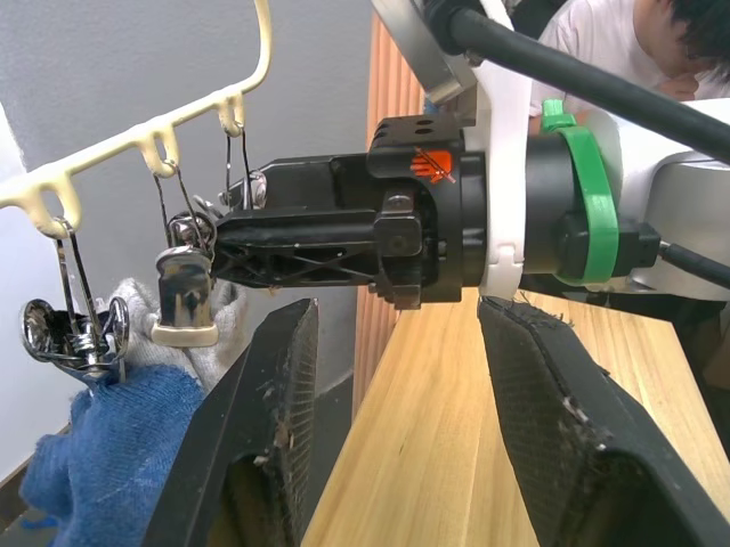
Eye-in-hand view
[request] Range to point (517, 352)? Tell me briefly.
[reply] Depth: 81 mm.
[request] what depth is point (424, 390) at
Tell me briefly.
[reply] Estimated at 409 mm.
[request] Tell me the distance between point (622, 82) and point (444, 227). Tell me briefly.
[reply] Best guess: 53 mm.
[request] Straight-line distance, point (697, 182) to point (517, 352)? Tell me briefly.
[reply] About 76 mm, straight-line.
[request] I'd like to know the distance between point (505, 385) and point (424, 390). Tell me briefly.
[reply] Just about 334 mm.
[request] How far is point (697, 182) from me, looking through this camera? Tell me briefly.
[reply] It's about 113 mm away.
